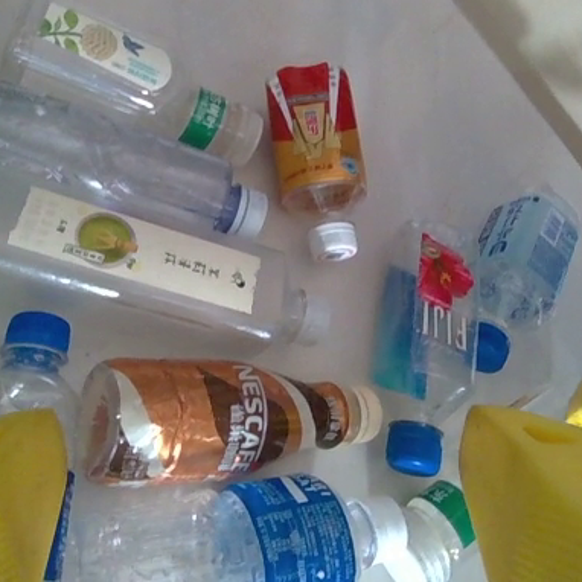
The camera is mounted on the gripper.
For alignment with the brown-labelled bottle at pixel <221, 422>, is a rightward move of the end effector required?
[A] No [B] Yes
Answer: [A] No
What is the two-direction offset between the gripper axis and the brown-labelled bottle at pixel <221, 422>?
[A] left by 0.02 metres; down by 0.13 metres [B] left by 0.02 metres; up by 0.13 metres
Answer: [A] left by 0.02 metres; down by 0.13 metres
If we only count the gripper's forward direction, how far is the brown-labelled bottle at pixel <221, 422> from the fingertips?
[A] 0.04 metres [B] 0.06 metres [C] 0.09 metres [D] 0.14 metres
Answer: [D] 0.14 metres
